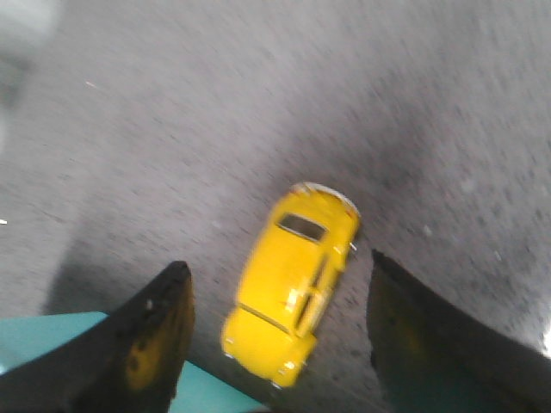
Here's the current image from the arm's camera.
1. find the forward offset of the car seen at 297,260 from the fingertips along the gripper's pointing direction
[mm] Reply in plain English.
The gripper's remaining advance to be level with the car seen at 297,260 is 79 mm.
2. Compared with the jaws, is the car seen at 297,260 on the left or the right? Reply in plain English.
Relative to the gripper, the car seen at 297,260 is on the right.
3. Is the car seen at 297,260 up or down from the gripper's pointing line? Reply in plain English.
In gripper coordinates, pointing straight at the car seen at 297,260 requires the gripper to move down.
